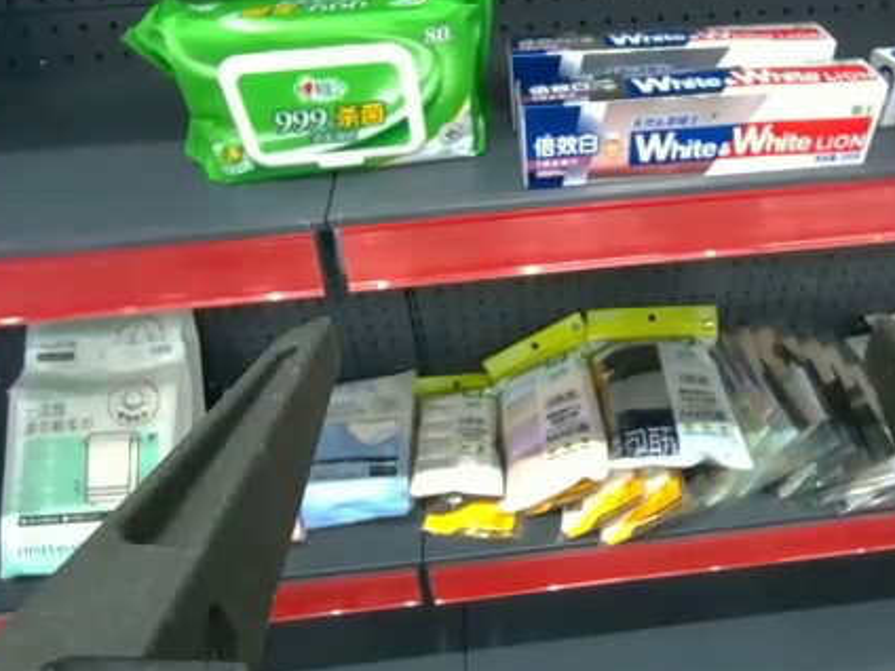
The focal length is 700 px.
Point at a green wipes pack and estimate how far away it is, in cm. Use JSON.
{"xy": [328, 79], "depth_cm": 42.0}
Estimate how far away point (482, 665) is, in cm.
99.1
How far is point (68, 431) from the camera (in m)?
0.723
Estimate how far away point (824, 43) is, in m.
0.477
